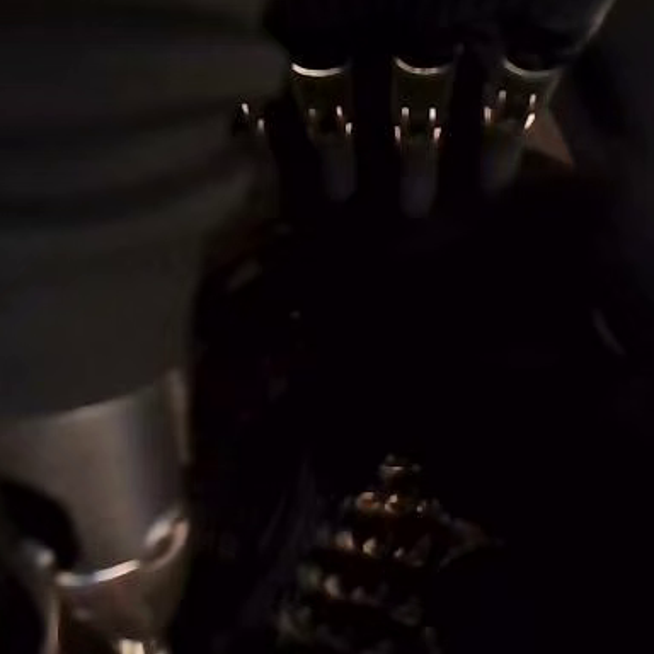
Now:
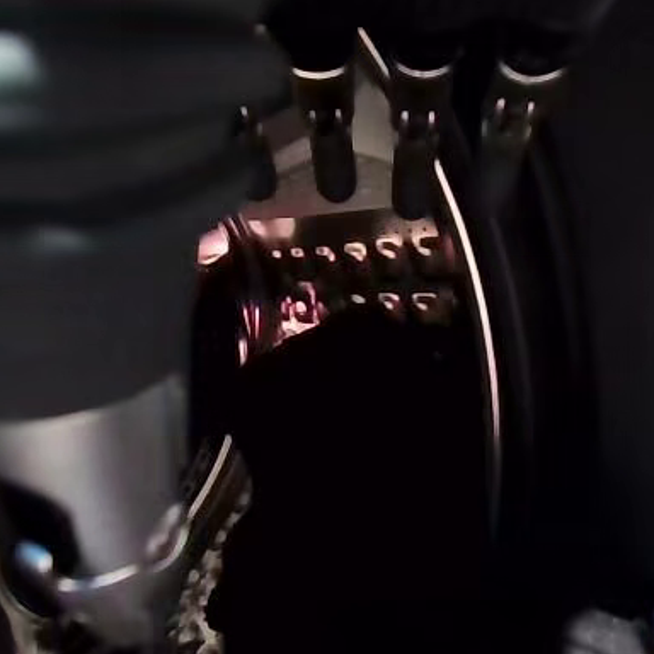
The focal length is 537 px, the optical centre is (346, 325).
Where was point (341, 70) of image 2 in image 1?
on the gripper
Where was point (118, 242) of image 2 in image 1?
on the gripper
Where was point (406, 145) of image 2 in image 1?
on the gripper
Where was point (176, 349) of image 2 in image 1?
on the gripper
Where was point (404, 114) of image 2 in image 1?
on the gripper
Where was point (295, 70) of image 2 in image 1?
on the gripper
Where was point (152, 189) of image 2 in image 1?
on the gripper
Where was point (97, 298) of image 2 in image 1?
on the gripper
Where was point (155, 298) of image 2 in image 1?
on the gripper
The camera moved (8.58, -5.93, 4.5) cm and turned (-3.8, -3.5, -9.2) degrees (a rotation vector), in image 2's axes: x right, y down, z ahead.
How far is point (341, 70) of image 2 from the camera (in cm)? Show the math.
Match in image 1: it moves with the camera, so can't triangulate
Depth by eye ~ 11.3 cm
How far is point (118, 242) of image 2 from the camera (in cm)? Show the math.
Match in image 1: it moves with the camera, so can't triangulate
Depth by eye ~ 6.0 cm
